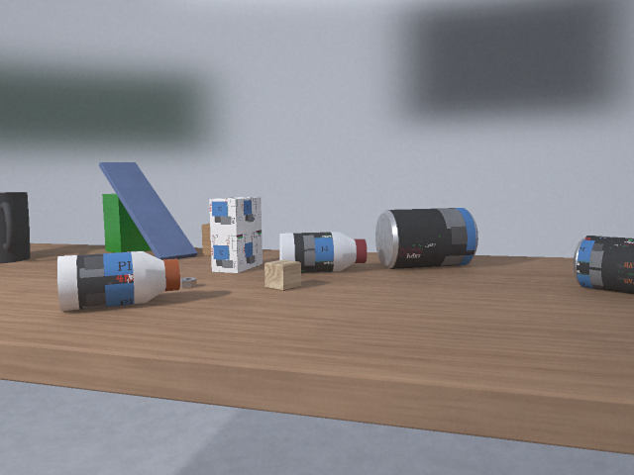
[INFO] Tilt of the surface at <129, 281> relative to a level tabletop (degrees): 87
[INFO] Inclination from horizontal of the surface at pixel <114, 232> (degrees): 90
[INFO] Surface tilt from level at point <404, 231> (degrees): 68
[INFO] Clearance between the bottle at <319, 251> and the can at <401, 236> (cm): 2.5
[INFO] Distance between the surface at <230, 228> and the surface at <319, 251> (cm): 11.3
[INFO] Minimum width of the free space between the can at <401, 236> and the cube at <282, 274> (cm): 12.9
